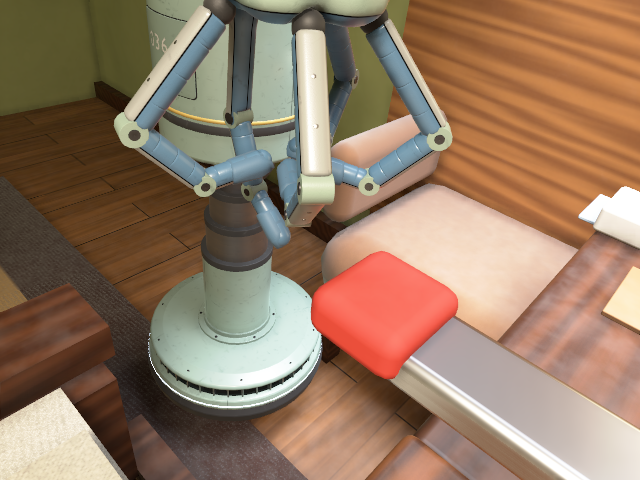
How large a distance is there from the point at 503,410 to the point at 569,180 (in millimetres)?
1141

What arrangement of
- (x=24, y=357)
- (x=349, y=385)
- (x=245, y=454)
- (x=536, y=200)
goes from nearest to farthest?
1. (x=24, y=357)
2. (x=245, y=454)
3. (x=536, y=200)
4. (x=349, y=385)

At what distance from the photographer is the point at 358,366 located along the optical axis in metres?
1.509

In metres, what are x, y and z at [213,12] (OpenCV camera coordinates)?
(-0.048, -0.103, 0.221)

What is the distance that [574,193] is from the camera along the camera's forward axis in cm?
123.4

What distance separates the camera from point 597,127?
114.1cm

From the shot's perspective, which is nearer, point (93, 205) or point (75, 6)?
point (93, 205)

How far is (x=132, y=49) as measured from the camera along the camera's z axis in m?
2.575

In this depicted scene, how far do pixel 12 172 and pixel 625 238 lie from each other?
236.5cm

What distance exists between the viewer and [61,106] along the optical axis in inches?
111.11

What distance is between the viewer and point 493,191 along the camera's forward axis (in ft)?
4.544

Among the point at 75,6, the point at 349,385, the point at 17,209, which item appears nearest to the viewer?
the point at 349,385

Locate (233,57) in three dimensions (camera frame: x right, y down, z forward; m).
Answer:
(-0.049, -0.104, 0.279)

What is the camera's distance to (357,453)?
1.278 m

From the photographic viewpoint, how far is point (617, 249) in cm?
81.4

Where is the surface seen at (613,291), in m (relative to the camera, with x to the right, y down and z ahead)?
(0.432, 0.076, 0.722)

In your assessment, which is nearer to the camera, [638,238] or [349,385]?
[638,238]

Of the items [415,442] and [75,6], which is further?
[75,6]

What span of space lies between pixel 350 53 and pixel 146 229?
1.800 meters

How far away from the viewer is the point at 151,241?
1904 millimetres

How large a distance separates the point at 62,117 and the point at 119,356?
1.843m

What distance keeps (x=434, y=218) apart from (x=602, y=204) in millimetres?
471

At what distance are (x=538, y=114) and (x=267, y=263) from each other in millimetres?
764
